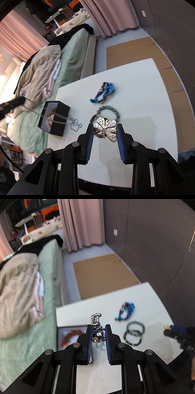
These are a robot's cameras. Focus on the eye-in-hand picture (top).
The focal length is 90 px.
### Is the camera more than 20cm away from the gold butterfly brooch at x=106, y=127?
no

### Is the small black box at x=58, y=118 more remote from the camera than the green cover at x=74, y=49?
no

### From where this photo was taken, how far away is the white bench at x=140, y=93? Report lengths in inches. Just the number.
9.0

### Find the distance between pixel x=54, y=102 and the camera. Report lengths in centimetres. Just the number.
32.8

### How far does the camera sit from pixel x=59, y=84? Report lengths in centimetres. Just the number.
50.1

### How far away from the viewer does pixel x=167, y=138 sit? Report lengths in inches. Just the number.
5.6

